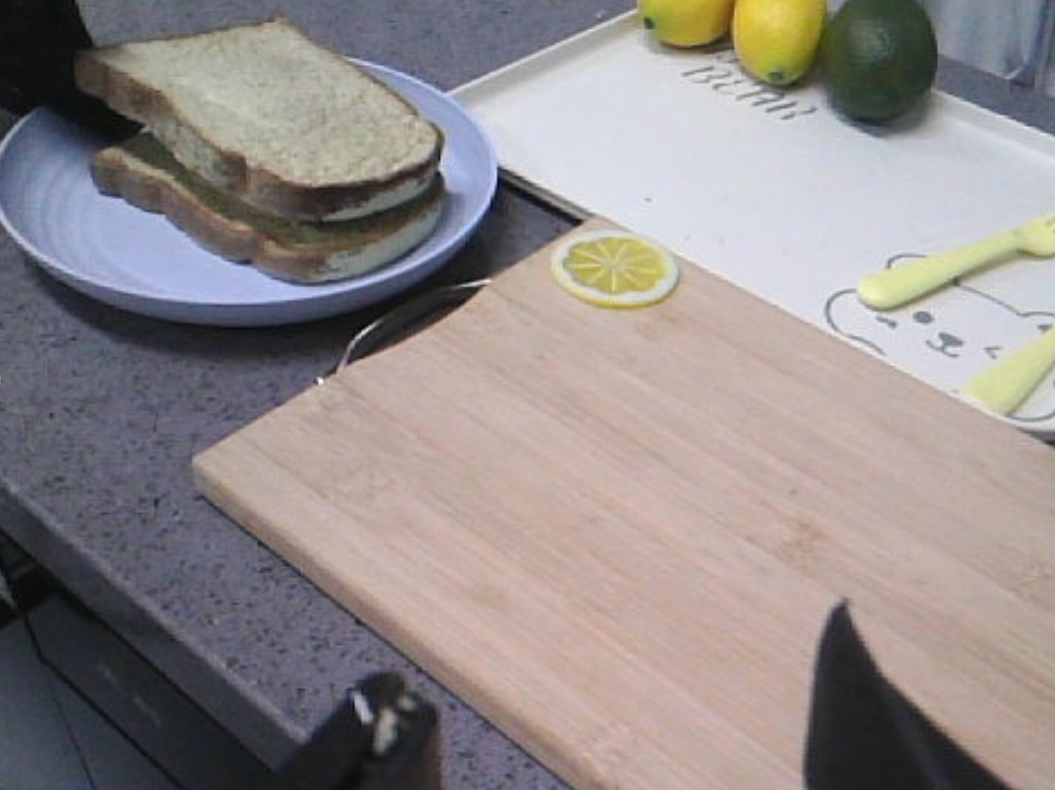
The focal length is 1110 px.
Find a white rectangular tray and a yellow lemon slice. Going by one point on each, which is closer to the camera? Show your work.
White rectangular tray: pixel (789, 197), depth ≈ 59.8 cm
Yellow lemon slice: pixel (617, 269), depth ≈ 50.0 cm
Comparison: 50.0 < 59.8
Closer to the camera: yellow lemon slice
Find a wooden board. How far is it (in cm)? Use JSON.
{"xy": [608, 518], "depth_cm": 39.8}
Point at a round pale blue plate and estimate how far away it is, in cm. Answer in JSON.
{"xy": [120, 253], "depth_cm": 50.0}
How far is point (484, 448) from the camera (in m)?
0.42
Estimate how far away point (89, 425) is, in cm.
42.6
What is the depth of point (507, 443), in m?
0.42
